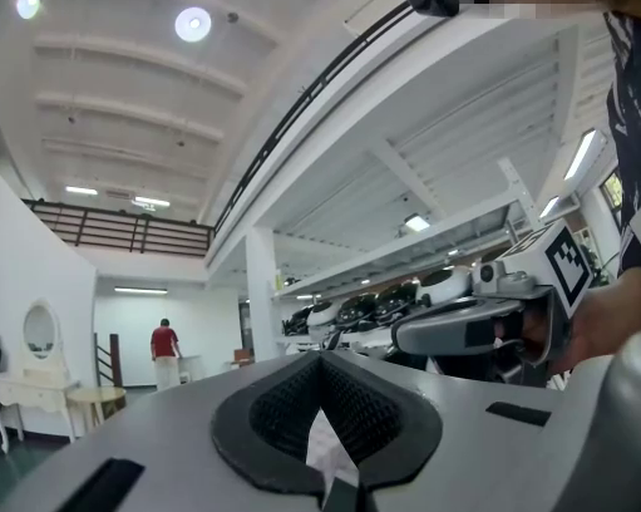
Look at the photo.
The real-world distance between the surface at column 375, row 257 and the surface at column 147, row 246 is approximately 15.0 feet.
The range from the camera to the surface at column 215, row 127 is 14.2 feet.
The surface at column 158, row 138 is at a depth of 12.6 feet.
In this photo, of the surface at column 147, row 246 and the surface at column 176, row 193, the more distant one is the surface at column 176, row 193.
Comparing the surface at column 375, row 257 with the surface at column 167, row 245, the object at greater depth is the surface at column 167, row 245.
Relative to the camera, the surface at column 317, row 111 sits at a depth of 4.1 feet.
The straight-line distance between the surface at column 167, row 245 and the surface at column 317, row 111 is 13.7 feet.
